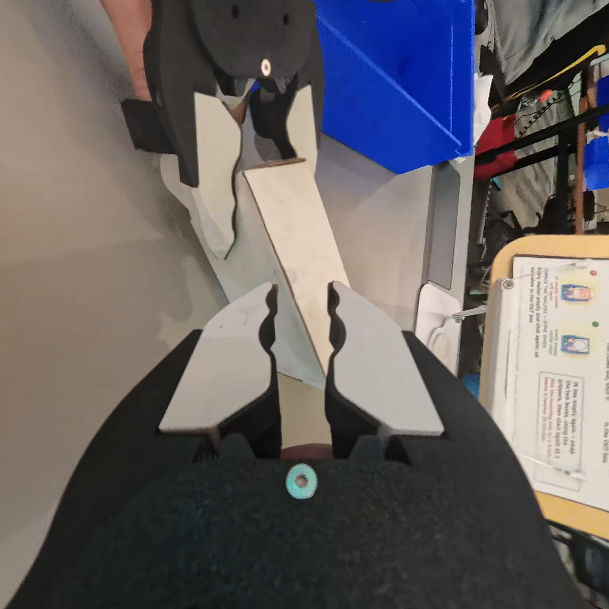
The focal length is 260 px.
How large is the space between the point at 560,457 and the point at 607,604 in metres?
4.849

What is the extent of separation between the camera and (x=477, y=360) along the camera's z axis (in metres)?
2.091

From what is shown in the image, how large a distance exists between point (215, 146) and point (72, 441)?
214mm

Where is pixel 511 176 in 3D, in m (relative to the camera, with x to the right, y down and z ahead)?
(2.384, -1.469, 2.939)

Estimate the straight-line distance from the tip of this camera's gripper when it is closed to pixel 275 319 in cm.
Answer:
5.5

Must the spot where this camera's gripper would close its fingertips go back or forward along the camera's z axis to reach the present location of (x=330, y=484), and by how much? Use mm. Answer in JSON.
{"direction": "back", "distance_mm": 94}

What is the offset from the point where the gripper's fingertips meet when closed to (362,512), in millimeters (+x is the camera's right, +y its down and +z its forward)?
(11, 47, -98)

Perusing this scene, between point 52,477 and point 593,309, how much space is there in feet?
1.779

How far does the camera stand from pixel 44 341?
0.168 m

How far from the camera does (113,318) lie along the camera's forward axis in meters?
0.190

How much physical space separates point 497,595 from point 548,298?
0.404 metres

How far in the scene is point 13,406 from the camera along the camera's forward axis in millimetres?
159

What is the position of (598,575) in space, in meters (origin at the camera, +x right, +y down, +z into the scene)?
(3.098, 2.857, 2.696)

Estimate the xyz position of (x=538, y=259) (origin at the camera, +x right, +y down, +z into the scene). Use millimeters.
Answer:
(306, -59, 334)

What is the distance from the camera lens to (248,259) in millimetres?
178

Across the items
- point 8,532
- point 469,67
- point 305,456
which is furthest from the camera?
point 469,67

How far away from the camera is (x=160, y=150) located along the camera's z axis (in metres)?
0.137

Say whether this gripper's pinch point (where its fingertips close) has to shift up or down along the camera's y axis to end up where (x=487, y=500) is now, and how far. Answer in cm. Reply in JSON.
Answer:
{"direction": "down", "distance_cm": 4.8}

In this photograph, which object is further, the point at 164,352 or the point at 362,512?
the point at 164,352

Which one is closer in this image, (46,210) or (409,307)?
(46,210)

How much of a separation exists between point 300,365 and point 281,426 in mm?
122

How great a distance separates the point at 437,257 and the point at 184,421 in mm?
531

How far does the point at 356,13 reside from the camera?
0.345 metres

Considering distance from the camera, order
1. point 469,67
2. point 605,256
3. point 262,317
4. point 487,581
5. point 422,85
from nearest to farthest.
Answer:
1. point 487,581
2. point 262,317
3. point 605,256
4. point 469,67
5. point 422,85

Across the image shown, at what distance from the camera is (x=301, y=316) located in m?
0.165

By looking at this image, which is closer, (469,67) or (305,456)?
(305,456)

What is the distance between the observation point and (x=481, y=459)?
0.056m
